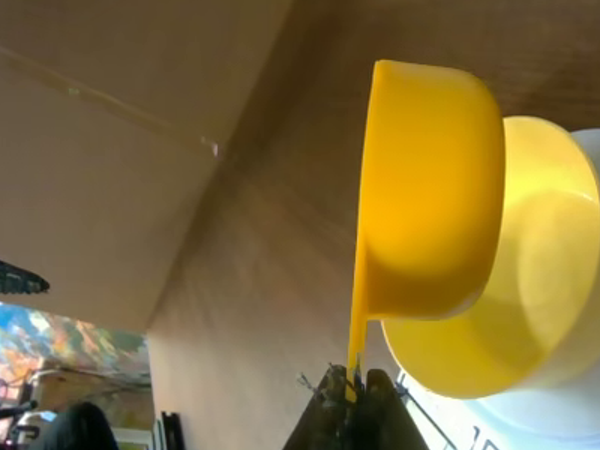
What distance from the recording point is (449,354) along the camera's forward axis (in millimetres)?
216

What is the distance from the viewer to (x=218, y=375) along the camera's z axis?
0.608 m

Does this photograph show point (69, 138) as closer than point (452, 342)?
No

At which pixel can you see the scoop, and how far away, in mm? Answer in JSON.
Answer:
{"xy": [431, 191], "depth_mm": 93}

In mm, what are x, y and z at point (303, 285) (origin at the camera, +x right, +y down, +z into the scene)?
(5, 61, 496)

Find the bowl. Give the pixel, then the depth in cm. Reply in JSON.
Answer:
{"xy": [546, 269], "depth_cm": 20.7}

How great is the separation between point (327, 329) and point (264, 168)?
0.346 metres

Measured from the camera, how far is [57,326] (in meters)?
2.468

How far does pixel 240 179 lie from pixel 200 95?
0.215 meters

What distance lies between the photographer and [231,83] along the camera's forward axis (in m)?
0.925

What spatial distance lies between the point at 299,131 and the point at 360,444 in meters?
0.600

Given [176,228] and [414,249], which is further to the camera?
[176,228]

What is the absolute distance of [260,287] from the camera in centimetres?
58.9

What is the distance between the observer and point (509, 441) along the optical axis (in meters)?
0.217

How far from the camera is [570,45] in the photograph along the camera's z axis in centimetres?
28.9

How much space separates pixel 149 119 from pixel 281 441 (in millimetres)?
651

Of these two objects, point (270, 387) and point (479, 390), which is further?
point (270, 387)

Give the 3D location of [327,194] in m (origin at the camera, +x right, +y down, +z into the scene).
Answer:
(0.031, -0.033, 0.518)

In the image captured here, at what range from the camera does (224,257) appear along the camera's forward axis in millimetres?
737
